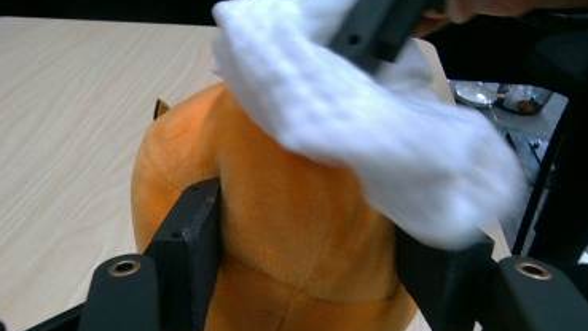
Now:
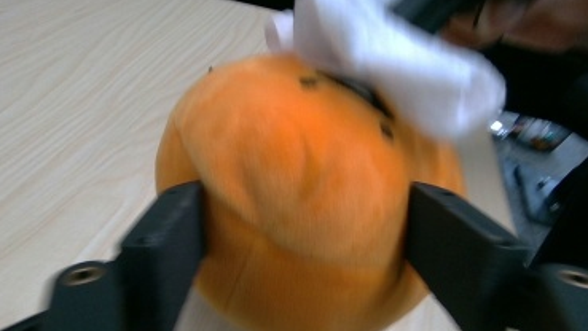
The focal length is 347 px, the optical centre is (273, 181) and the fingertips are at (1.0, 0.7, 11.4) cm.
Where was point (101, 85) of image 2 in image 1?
[70, 132]
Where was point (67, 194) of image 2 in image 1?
[47, 249]
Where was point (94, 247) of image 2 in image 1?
[78, 298]
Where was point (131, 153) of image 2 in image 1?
[106, 197]
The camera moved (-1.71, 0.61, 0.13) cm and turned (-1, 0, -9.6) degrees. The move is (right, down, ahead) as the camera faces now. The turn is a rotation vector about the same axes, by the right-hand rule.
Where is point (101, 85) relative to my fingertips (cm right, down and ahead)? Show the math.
Same point in image 1: (70, 132)
Lens distortion: small
With the camera's turn undone = (70, 132) rotated by (1, 0, 9.6) degrees = (81, 93)
Shift in x = 81 - 101 = -20 px
Pixels from centre = 81 - 273 = -192 px
Depth = (focal length × move right - pixels from centre × move ahead) / shift = (347 × (-1.71) - (-192) × 0.13) / (-20) = (-593.37 - (-24.96)) / (-20) = -568.41 / (-20) = 28.4 cm
Right of the camera ≈ -14.3 cm
Down from the camera ≈ -8.0 cm
Offset = (right, down, depth) - fingertips = (-14.3, -8.0, 28.4) - (1.0, 0.7, 11.4) = (-15.3, -8.7, 17.0) cm
Would the fingertips close on that exact spot? no
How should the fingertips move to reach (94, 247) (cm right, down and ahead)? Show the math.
Same point in image 1: (78, 298)
Lens distortion: small
With the camera's turn undone = (78, 298) rotated by (1, 0, 9.6) degrees = (63, 257)
Shift in x = 63 - 94 = -31 px
Pixels from centre = 63 - 273 = -210 px
Depth = (focal length × move right - pixels from centre × move ahead) / shift = (347 × (-1.71) - (-210) × 0.13) / (-31) = (-593.37 - (-27.3)) / (-31) = -566.07 / (-31) = 18.3 cm
Right of the camera = (x - centre x) × depth / focal length = (94 - 273) × 18.3 / 347 = -9.4 cm
Down from the camera = (y - centre y) × depth / focal length = (247 - 181) × 18.3 / 347 = 3.5 cm
Offset = (right, down, depth) - fingertips = (-9.4, 3.5, 18.3) - (1.0, 0.7, 11.4) = (-10.4, 2.8, 6.9) cm
Would the fingertips close on that exact spot? no
